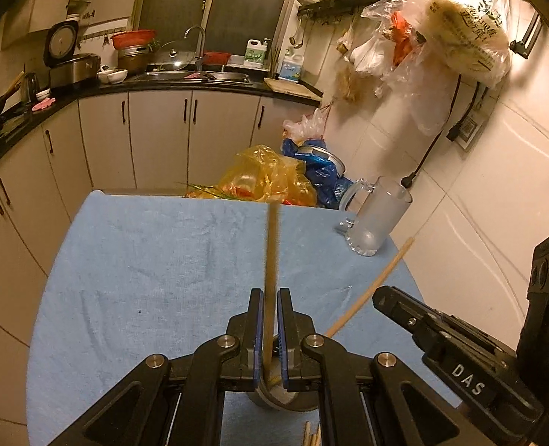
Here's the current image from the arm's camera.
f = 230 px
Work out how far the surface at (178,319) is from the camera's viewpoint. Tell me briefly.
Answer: About 0.268 m.
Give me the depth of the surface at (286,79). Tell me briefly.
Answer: Around 1.385 m.
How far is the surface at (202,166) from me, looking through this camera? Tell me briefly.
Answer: Close to 1.352 m.
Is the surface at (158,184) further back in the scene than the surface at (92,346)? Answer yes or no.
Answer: Yes.
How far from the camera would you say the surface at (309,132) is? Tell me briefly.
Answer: Roughly 1.052 m.
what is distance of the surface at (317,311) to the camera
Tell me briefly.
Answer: 0.331 m, roughly.
